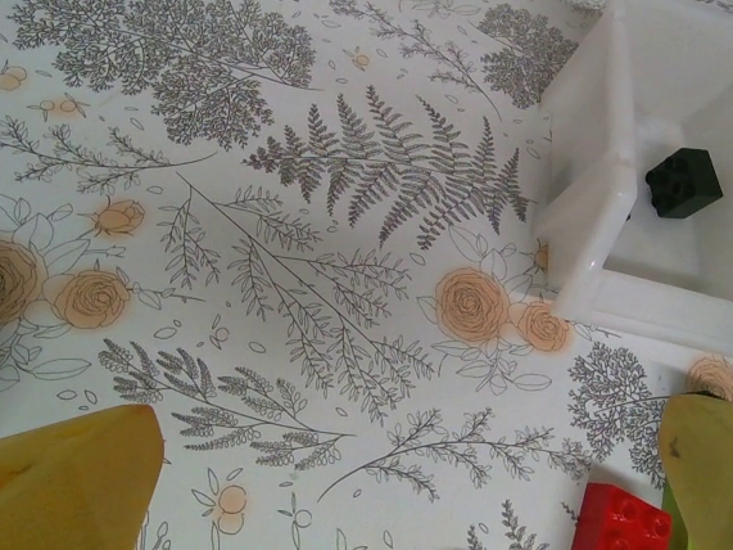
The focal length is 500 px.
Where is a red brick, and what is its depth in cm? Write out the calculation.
Location: (620, 522)
Edge pixels: (579, 516), (670, 516)
Apparent size = 670 - 579 = 91 px
True size: about 3.9 cm
Distance from the camera = focal length * true size / apparent size = 500 * 3.9 / 91 = 21.4 cm
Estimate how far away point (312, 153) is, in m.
0.270
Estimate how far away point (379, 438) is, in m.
0.222
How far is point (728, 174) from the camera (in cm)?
29.5
